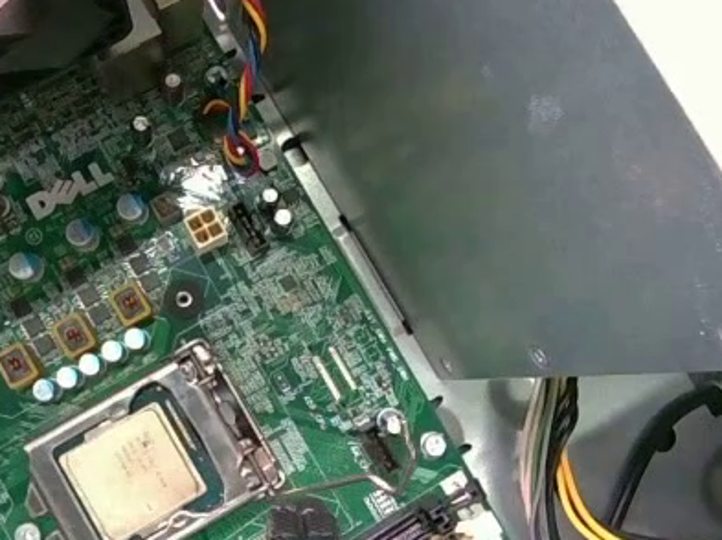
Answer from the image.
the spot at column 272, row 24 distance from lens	20.8 cm
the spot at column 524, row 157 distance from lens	13.1 cm
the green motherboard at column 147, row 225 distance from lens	21.7 cm
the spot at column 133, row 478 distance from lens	19.9 cm
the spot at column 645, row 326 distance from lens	12.4 cm
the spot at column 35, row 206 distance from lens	21.1 cm
